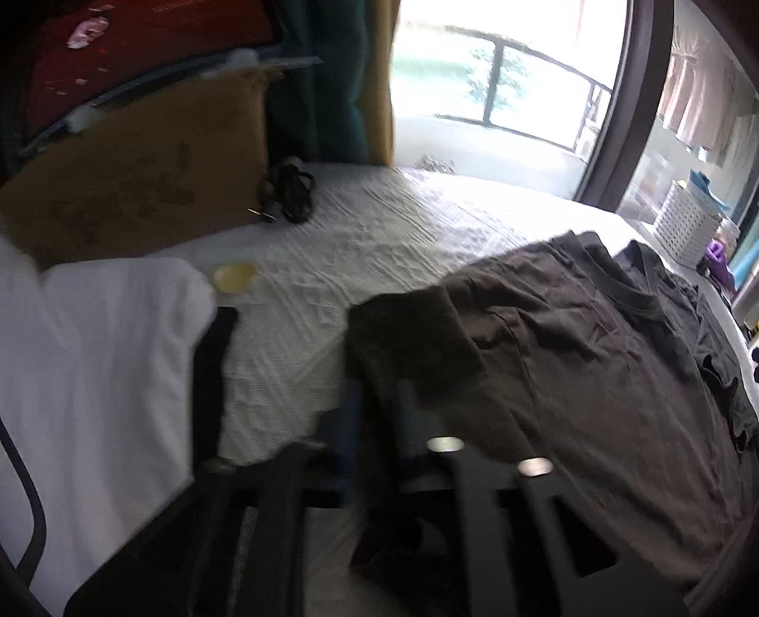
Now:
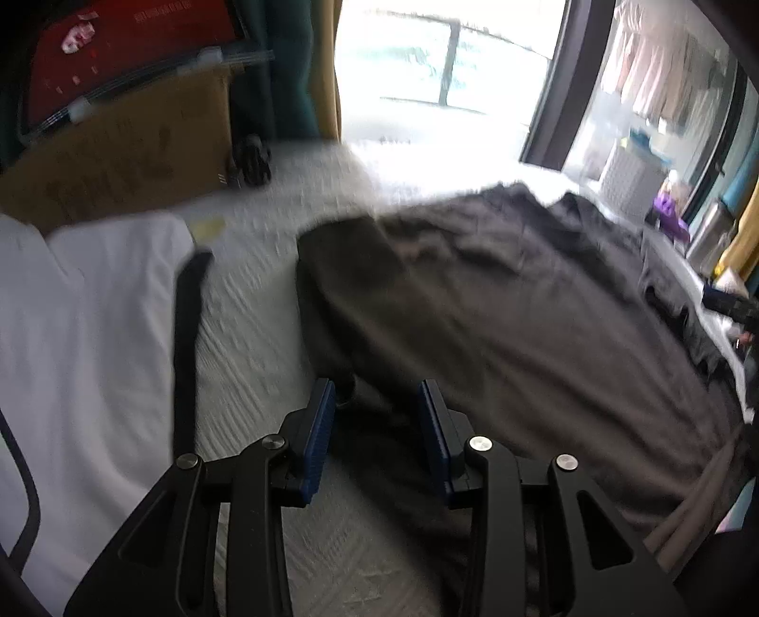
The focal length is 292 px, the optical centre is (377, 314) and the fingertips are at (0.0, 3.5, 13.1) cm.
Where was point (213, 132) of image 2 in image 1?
[243, 150]
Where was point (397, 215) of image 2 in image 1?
[466, 272]
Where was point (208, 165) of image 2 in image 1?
[237, 190]
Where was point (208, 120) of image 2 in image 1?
[237, 135]
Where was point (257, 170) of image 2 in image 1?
[296, 200]
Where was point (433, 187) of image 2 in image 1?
[501, 231]
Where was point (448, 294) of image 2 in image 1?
[524, 386]
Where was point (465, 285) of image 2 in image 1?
[540, 372]
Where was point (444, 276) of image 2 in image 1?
[521, 363]
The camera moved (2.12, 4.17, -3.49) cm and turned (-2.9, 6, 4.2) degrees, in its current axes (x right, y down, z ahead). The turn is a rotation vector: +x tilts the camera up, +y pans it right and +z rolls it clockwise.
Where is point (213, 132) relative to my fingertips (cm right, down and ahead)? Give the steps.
In image 1: (243, 150)
Lens distortion: too large to triangulate
Estimated depth ≈ 19.5 cm
Right of the camera ≈ -14.8 cm
Down from the camera ≈ -16.5 cm
Offset = (right, down, depth) - fingertips = (-14.8, -16.5, 19.5) - (0.0, 3.5, 13.1) = (-14.8, -20.0, 6.4) cm
Would closing now pinch that exact spot? no
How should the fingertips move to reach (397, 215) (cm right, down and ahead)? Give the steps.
In image 1: (466, 272)
Lens distortion: too large to triangulate
Estimated depth ≈ 23.0 cm
Right of the camera ≈ 1.6 cm
Down from the camera ≈ -8.2 cm
Offset = (right, down, depth) - fingertips = (1.6, -8.2, 23.0) - (0.0, 3.5, 13.1) = (1.6, -11.7, 9.9) cm
Would closing now pinch that exact spot? no
